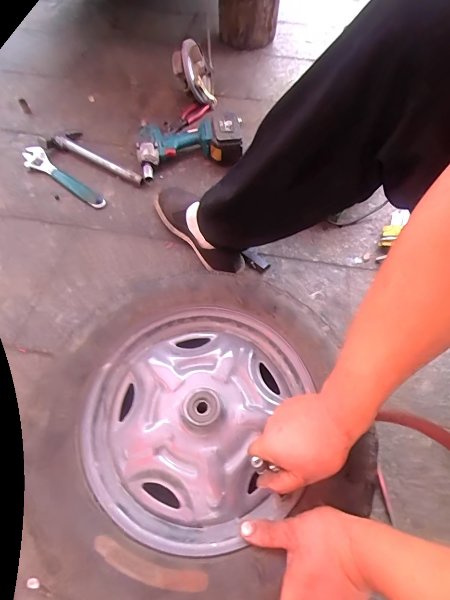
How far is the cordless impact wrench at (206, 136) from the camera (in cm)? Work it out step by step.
Opposite edges: (136, 154), (242, 138)
Actual size across the line of sight ≈ 27.1 cm
Size in the image = √((242 − 136)² + (154 − 138)²) = 107 px
Focal length ≈ 330 px
Distance = focal length × actual size ÷ size in the image = 330 × 27.1 ÷ 107 = 83.6 cm
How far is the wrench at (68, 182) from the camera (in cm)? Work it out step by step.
Opposite edges: (25, 148), (99, 209)
Actual size across the line of sight ≈ 23.6 cm
Size in the image = √((99 − 25)² + (209 − 148)²) = 96 px
Distance = focal length × actual size ÷ size in the image = 330 × 23.6 ÷ 96 = 81.1 cm
